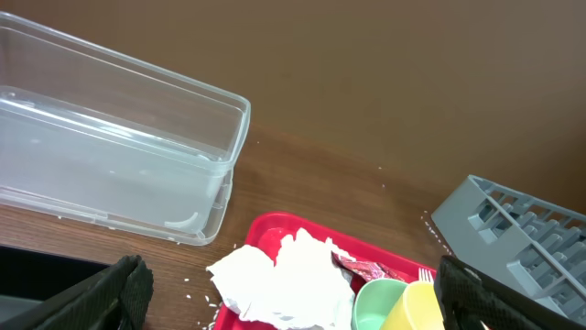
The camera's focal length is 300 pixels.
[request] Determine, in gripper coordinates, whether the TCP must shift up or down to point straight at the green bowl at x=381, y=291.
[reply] Down.
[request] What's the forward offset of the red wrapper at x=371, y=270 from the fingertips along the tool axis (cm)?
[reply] 17.9 cm.
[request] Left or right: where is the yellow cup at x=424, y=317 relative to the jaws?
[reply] Right.
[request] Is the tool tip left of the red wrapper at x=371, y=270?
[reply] Yes.
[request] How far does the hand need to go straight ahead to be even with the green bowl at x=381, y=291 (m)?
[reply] 0.141 m.
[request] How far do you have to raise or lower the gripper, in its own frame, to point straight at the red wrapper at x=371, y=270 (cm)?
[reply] 18.2 cm down.
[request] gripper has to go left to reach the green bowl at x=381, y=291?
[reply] No.
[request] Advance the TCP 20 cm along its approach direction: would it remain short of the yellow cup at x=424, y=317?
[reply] No.
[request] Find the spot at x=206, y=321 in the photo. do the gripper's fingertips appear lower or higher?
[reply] Higher.
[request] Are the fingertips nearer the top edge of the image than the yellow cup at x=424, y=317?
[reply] Yes.
